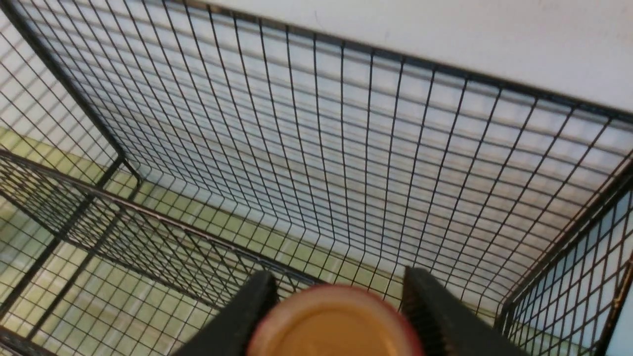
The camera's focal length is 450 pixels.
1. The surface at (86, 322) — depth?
41.5 cm
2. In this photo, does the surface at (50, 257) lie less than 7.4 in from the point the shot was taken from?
no
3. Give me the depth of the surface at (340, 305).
8.3 cm
